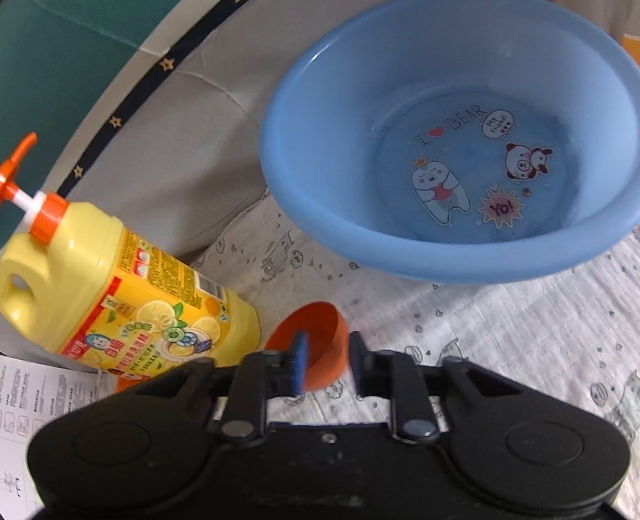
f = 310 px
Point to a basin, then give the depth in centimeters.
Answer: (453, 155), 23.5 centimeters
